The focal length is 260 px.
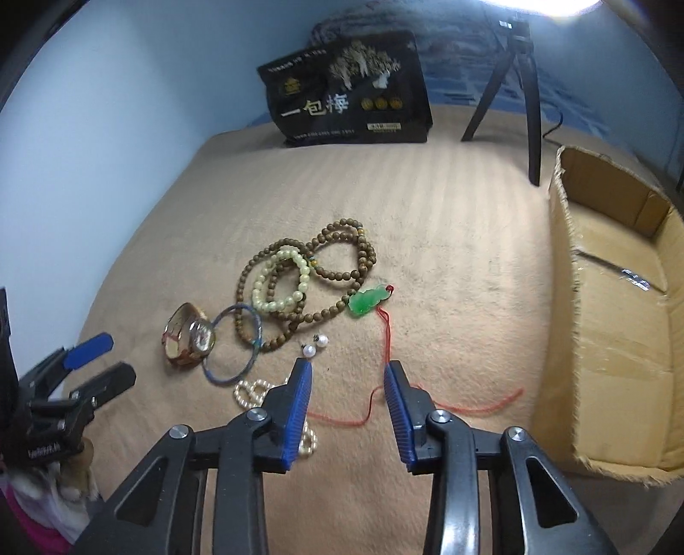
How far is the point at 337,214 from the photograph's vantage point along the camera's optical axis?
0.832ft

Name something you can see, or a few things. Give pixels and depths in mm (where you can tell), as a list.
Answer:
- red cord (387,342)
- bed blanket (449,256): 196 mm

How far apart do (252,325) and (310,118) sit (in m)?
0.322

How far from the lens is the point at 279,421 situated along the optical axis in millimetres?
76

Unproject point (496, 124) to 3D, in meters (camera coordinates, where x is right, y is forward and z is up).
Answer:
(0.240, 0.298, 0.274)

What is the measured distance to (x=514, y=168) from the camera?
9.35 inches

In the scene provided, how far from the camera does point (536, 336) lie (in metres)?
0.144

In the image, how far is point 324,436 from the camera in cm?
15.1

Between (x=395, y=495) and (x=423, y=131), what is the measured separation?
1.254ft

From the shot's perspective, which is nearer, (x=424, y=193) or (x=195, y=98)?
(x=424, y=193)

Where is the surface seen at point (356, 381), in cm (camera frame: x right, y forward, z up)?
(0.8, 16.5, -5.5)

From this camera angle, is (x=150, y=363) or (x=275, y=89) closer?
(x=150, y=363)

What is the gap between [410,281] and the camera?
19.3 cm

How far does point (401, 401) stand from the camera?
0.287 ft

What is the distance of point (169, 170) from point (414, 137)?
20.47 inches

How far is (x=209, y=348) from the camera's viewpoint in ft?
0.680

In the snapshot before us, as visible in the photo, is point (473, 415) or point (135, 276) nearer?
point (473, 415)

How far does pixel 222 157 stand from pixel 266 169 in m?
0.186
